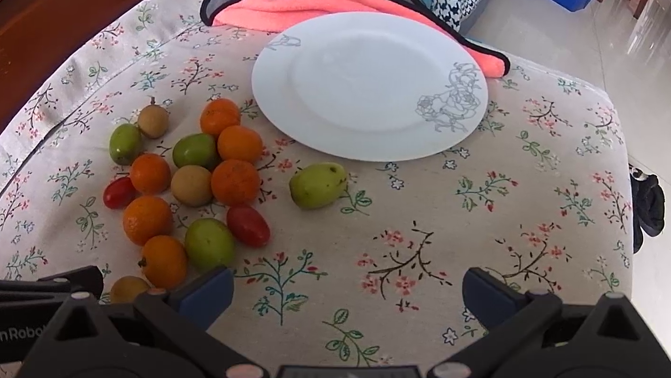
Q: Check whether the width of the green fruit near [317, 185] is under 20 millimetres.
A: no
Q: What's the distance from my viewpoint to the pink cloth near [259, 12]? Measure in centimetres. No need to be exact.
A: 35 centimetres, roughly.
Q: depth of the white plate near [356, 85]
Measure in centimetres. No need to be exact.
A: It's 30 centimetres away.
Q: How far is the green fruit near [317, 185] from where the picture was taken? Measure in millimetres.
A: The camera is 211 millimetres from the green fruit near [317, 185].
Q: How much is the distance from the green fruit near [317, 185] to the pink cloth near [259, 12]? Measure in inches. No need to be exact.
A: 10 inches
